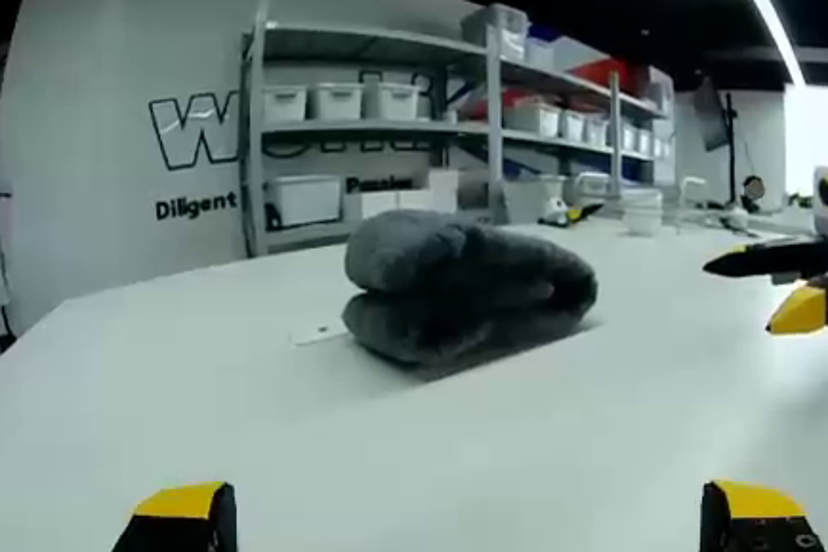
Input: How much is the width of the grey towel?
Output: 9.1cm.
Input: What's the z-distance of the grey towel from the camera?
Output: 28.6cm.
